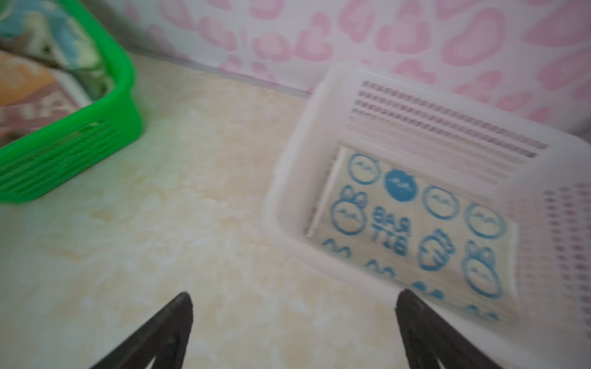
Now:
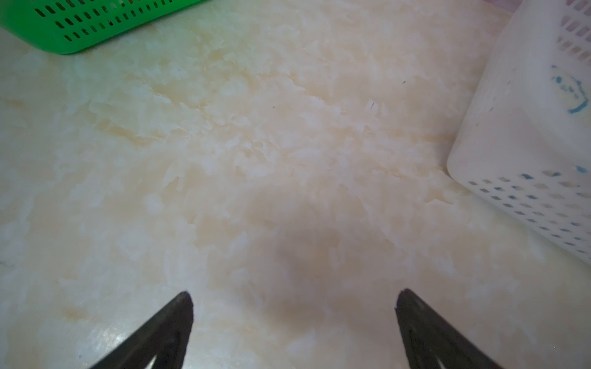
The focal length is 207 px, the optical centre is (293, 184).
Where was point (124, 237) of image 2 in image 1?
[65, 332]
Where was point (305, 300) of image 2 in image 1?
[197, 352]
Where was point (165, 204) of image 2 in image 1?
[96, 301]
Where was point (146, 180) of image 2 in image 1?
[83, 286]
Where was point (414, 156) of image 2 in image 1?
hidden
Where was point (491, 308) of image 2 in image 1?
[330, 329]
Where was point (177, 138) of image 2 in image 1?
[107, 249]
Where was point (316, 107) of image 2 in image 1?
[209, 205]
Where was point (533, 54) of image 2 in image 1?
[269, 195]
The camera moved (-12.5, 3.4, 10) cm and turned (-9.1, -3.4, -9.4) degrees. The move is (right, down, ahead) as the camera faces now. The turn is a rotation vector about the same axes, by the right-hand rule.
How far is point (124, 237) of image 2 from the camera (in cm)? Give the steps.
Same point in image 1: (65, 332)
Lens distortion: small, but non-square pixels can throw off triangulation
Depth ≈ 16.1 cm
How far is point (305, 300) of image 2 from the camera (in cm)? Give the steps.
Same point in image 1: (197, 352)
Lens distortion: small, but non-square pixels can throw off triangulation
Depth ≈ 15.8 cm
